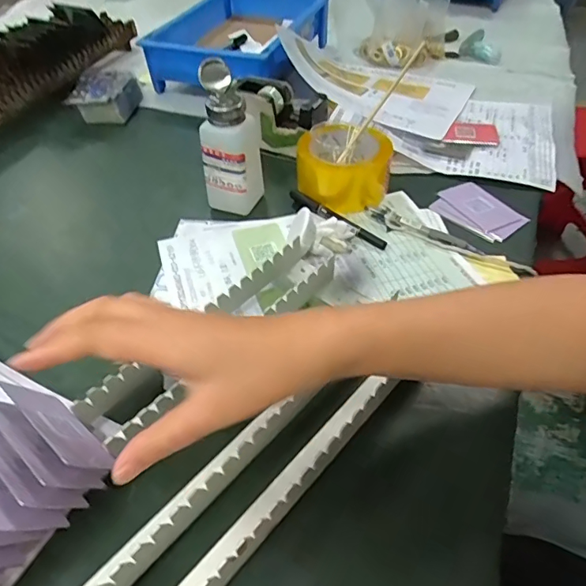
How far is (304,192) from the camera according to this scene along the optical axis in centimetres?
56.6

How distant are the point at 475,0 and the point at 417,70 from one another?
0.290m

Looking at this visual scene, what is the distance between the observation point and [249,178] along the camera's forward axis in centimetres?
52.9

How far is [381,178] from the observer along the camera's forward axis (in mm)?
579

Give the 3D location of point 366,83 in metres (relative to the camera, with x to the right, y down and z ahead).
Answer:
(0.115, -0.327, 0.751)

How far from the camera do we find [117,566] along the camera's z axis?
267 millimetres

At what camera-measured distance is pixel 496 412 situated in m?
0.336

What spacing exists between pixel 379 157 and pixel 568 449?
0.922 metres

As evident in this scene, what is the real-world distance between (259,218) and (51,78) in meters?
0.452

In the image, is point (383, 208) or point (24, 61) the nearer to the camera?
point (383, 208)

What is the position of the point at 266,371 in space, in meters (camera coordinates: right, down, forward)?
(-0.014, 0.042, 0.255)

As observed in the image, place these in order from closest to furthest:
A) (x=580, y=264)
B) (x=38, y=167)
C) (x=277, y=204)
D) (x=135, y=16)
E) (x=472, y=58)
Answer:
(x=277, y=204) → (x=38, y=167) → (x=472, y=58) → (x=135, y=16) → (x=580, y=264)

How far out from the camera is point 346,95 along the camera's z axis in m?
0.693

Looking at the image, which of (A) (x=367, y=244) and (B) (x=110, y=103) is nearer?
(A) (x=367, y=244)

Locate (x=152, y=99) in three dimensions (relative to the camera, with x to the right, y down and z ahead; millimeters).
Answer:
(-222, -308, 764)

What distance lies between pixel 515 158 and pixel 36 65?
2.291 ft

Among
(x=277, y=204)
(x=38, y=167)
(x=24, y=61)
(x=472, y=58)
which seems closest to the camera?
(x=277, y=204)

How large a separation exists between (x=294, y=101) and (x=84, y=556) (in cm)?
54.1

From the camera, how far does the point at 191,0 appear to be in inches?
39.62

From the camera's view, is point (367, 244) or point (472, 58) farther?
point (472, 58)

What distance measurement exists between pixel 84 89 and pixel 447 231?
0.561 m

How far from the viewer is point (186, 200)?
1.888 feet

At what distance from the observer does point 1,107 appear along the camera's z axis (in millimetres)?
676
